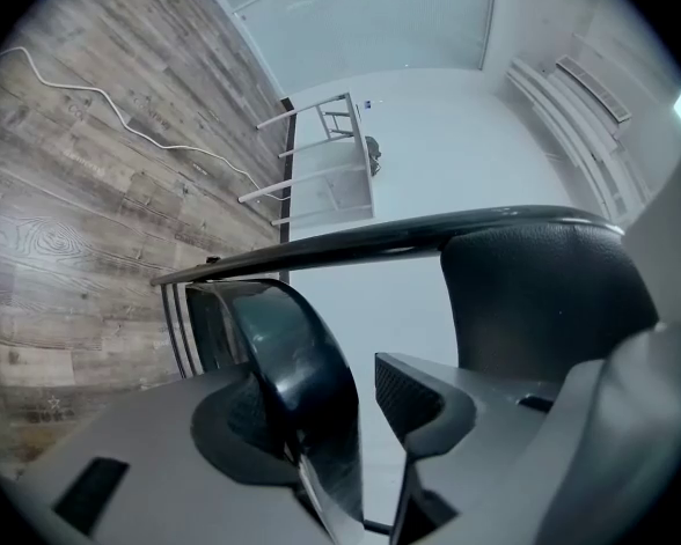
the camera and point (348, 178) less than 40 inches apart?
No.
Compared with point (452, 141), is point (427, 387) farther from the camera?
No.
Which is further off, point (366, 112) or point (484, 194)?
point (366, 112)
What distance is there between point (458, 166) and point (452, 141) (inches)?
11.7
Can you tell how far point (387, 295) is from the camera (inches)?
44.4
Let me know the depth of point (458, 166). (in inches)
45.5
